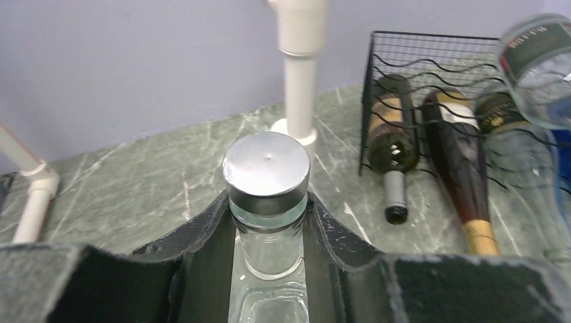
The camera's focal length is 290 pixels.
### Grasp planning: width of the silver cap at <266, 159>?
Around 31 millimeters across.

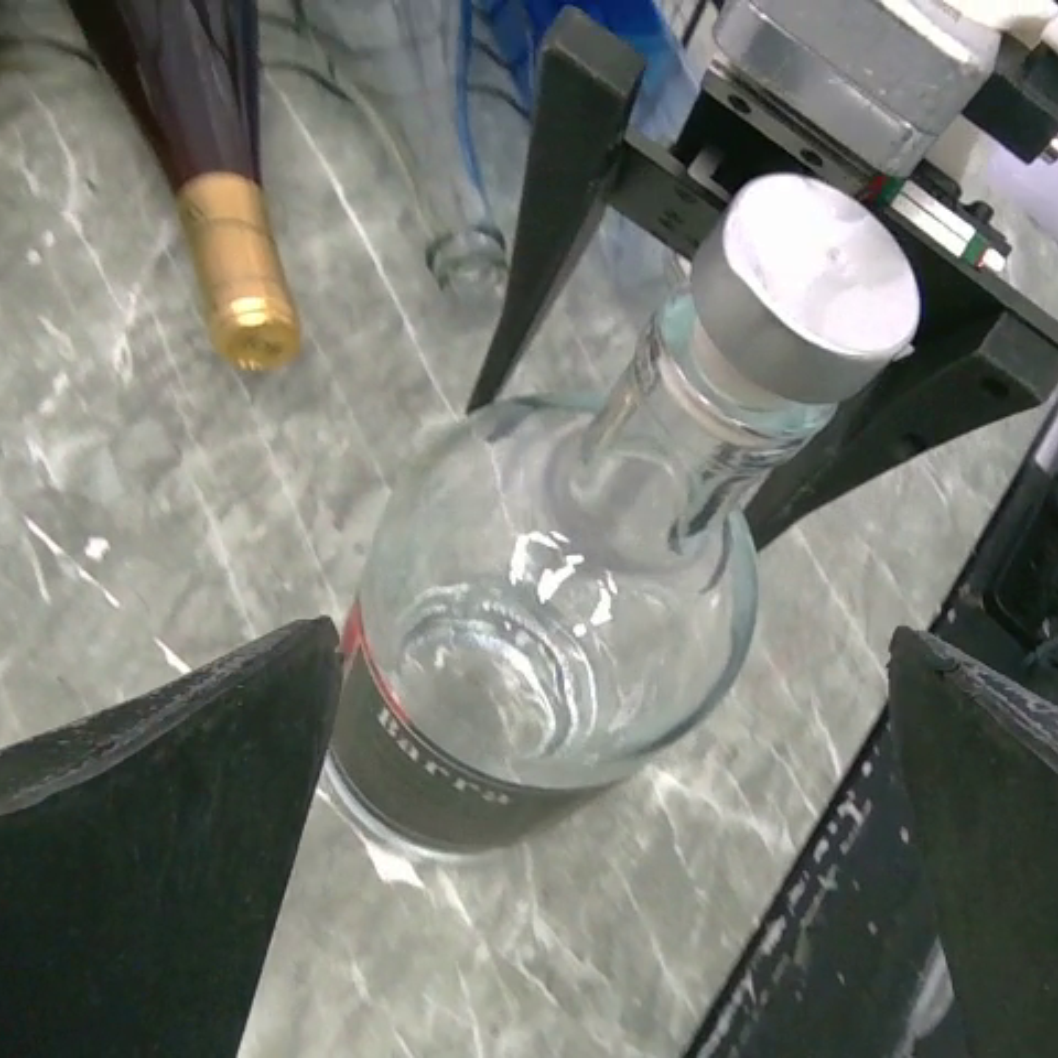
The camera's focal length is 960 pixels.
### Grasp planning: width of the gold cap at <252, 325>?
Around 26 millimeters across.

